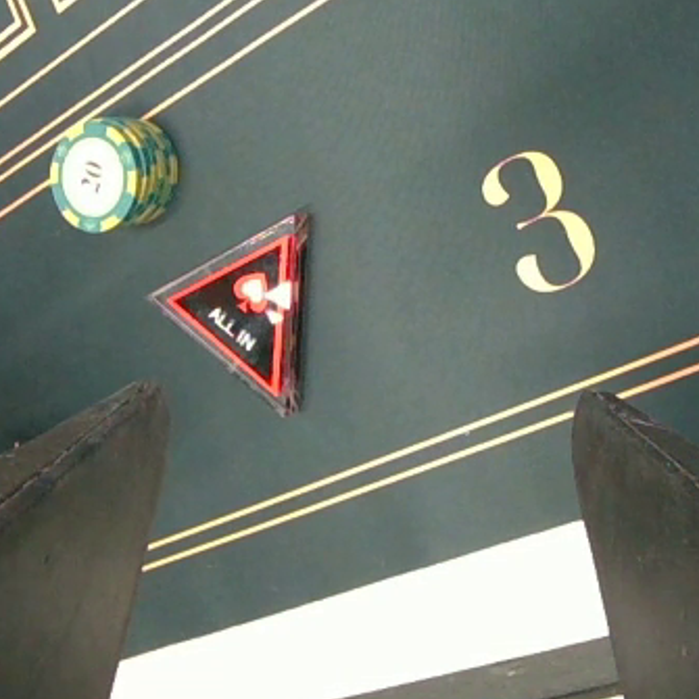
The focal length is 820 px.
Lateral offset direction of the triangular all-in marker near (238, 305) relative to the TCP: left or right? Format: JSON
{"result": "left"}
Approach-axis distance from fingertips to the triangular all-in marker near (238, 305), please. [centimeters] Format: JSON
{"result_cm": 10.4}
